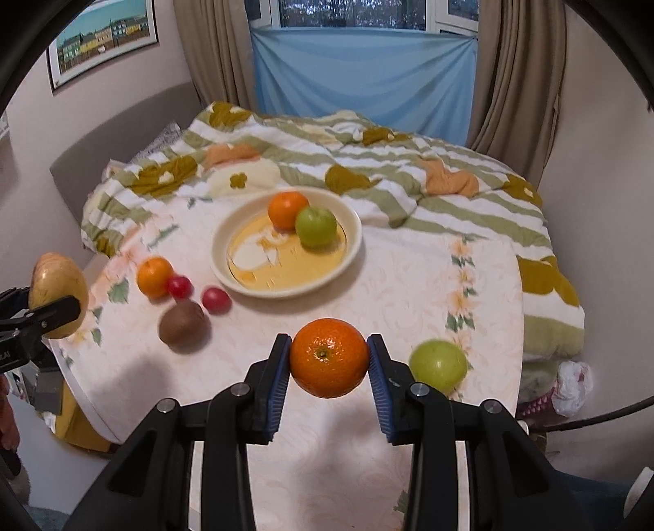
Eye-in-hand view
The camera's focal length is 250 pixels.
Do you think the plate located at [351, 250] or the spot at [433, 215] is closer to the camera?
The plate located at [351, 250] is closest.
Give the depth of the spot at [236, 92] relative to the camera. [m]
Around 1.166 metres.
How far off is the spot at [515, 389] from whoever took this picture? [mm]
It's about 185 millimetres away.
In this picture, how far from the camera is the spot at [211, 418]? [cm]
About 5.7 centimetres.
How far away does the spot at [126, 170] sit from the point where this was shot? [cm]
The spot at [126, 170] sits about 76.7 centimetres away.
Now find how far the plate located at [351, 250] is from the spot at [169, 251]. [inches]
Close to 11.5 inches.
